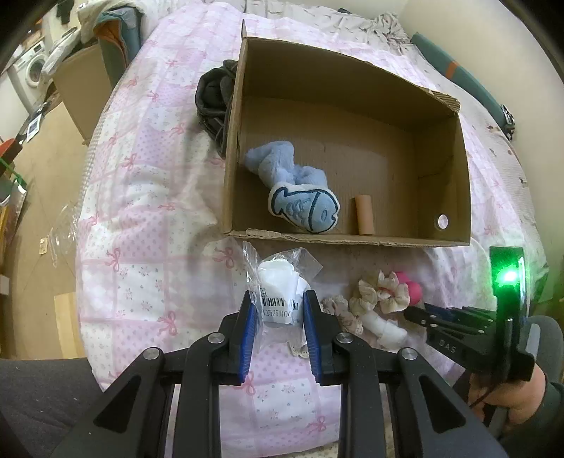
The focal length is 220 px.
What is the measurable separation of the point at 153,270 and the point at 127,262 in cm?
3.2

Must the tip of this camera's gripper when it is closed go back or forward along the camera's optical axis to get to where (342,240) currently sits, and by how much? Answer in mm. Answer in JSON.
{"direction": "forward", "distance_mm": 26}

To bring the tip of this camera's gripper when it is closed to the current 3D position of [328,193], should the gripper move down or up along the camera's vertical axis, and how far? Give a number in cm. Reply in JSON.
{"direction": "up", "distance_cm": 7.4}

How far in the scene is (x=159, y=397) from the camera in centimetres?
5.0

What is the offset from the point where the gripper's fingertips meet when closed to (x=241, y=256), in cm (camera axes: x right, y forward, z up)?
(-3.7, 8.0, 1.8)

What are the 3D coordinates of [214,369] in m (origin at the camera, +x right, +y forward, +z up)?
(-0.024, 0.066, -0.047)

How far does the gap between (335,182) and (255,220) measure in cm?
11.0

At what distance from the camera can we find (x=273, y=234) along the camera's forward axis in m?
0.147

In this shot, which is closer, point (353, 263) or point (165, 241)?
point (165, 241)

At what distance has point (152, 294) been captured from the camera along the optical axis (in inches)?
7.13

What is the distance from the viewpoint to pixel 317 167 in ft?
0.817

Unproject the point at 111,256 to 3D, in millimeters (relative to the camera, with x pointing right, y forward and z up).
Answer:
(-177, 179, -18)

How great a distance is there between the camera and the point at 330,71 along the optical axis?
0.570 feet

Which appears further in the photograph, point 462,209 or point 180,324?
point 462,209

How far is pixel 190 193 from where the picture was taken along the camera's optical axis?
23.2 cm

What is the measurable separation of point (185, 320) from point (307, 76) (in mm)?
281

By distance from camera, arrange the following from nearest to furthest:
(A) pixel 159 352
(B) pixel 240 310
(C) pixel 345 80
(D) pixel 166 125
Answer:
(A) pixel 159 352, (B) pixel 240 310, (C) pixel 345 80, (D) pixel 166 125

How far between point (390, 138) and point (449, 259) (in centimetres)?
20.3

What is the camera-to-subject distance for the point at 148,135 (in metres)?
0.227

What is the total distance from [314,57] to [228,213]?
0.174 m

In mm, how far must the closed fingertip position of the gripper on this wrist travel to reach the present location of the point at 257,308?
19

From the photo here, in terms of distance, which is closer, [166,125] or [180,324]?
[180,324]

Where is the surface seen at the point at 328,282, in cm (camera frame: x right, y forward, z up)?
(5.1, 22.0, -4.5)

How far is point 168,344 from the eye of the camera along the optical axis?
0.167 metres

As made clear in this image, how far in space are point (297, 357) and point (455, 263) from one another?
0.272m

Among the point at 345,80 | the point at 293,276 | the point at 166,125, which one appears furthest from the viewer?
the point at 166,125

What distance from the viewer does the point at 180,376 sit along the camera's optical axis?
63mm
